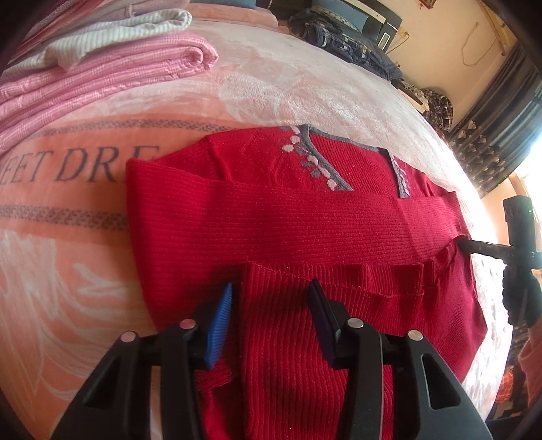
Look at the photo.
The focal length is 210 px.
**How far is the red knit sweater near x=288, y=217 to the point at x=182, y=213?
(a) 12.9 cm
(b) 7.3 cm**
(b) 7.3 cm

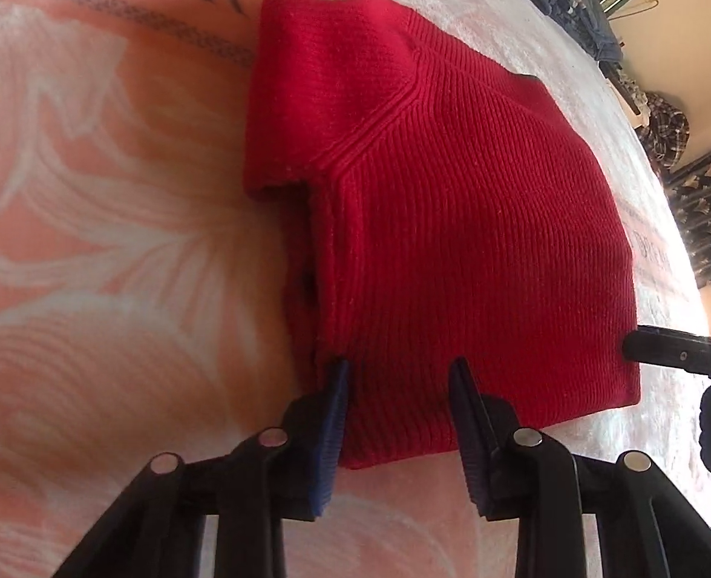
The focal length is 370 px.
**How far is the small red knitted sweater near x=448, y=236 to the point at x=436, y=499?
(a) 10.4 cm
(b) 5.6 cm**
(a) 10.4 cm

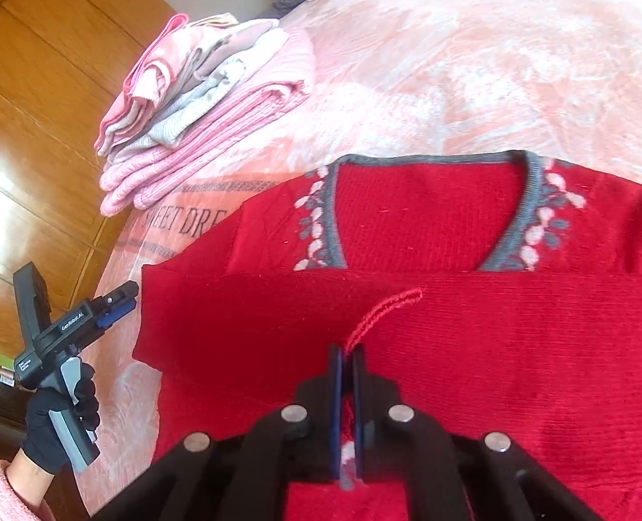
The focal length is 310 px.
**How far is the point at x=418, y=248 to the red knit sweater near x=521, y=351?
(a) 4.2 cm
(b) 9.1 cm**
(b) 9.1 cm

